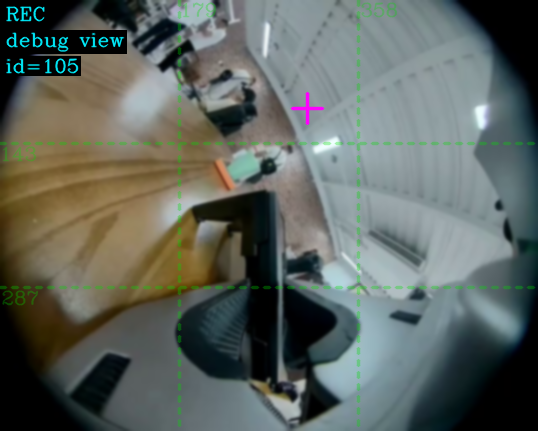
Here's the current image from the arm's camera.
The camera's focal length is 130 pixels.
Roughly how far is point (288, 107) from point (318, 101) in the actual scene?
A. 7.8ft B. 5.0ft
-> B
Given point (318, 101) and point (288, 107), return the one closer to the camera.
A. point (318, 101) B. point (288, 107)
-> A
